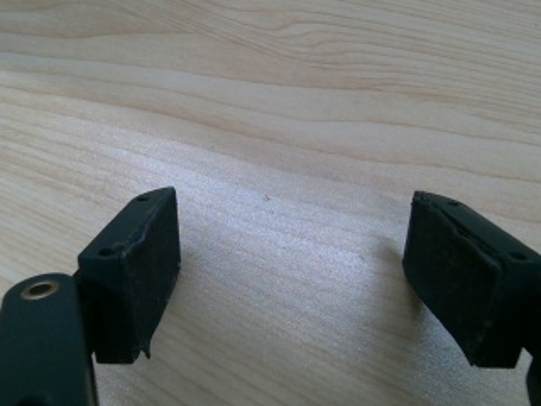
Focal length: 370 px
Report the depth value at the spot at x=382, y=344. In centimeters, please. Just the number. 9.5
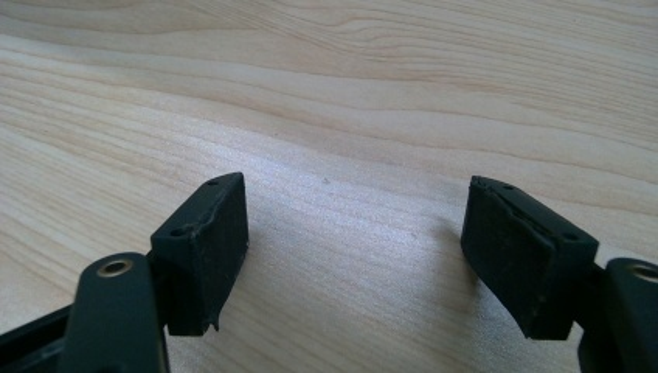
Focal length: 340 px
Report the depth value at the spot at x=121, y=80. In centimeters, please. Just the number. 13.6
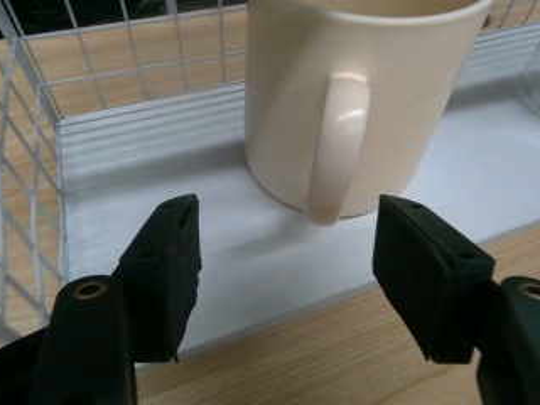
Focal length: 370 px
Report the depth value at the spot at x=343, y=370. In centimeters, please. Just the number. 14.5
